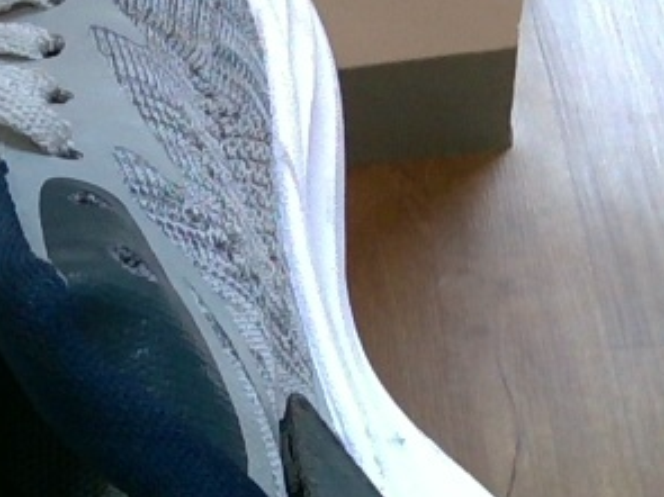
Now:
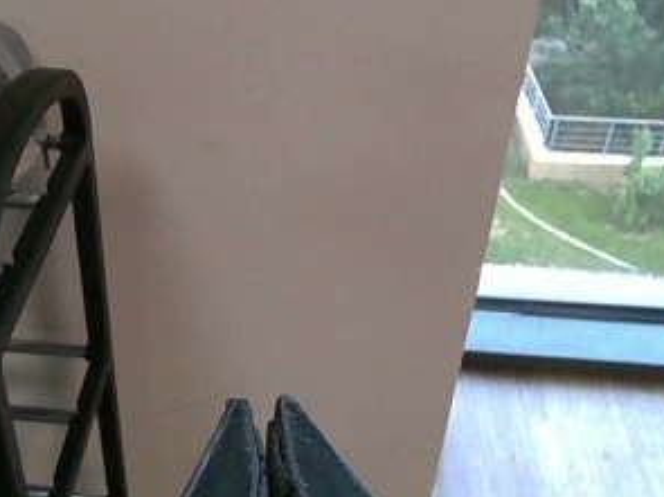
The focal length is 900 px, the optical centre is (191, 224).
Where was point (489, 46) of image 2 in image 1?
out of view
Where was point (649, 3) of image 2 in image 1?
out of view
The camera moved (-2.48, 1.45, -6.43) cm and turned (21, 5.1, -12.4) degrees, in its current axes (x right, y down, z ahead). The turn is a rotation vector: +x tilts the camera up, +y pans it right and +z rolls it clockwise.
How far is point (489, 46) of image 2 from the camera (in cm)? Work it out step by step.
In image 1: out of view, so can't triangulate
Depth by eye ~ 48.6 cm
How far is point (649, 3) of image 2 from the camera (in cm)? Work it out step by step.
In image 1: out of view, so can't triangulate
Depth by eye ~ 87.3 cm
